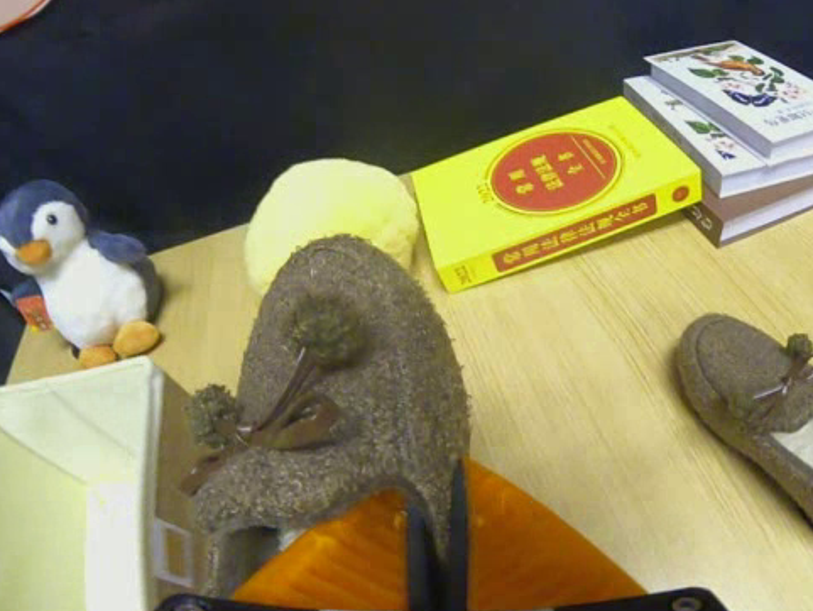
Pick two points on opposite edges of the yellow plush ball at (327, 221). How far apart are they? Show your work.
Real span ≈ 15.7 cm
Endpoints: (246, 232), (418, 209)
Span in pixels = √((418 − 246)² + (232 − 209)²) = 174 px
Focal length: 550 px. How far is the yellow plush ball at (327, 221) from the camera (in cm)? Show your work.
Depth = focal length × real span ÷ span in pixels = 550 × 15.7 ÷ 174 = 49.6 cm
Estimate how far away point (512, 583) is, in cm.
8.2
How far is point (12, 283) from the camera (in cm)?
76.8
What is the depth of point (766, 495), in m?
0.281
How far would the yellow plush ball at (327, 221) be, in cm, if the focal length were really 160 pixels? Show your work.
Depth = focal length × real span ÷ span in pixels = 160 × 15.7 ÷ 174 = 14.4 cm
